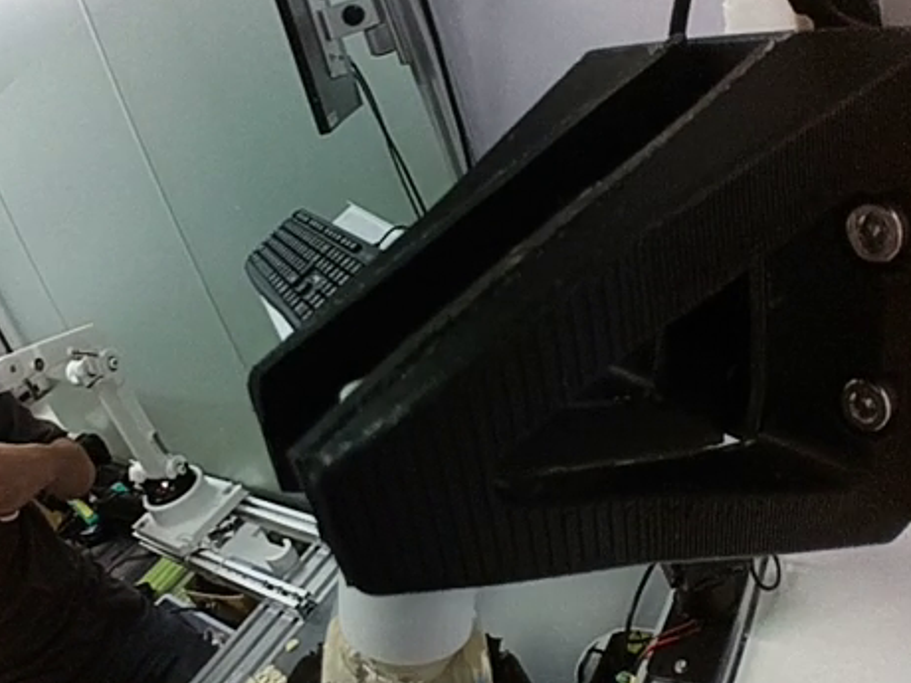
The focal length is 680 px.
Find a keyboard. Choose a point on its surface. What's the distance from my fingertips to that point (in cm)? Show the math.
Where the fingertips would meet: at (426, 675), depth ~ 9.4 cm
Keyboard: at (309, 258), depth ~ 90.5 cm
Forward = object depth - fingertip depth = 90.5 - 9.4 = 81.1 cm
Right of the fingertips ~ -13.7 cm
Down from the fingertips ~ -15.2 cm
Distance = sqrt(forward**2 + right**2 + down**2) = sqrt(81.1**2 + (-13.7)**2 + (-15.2)**2) = 83.6 cm
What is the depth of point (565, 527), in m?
0.071
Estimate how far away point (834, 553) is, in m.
0.619
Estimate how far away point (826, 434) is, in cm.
7.3
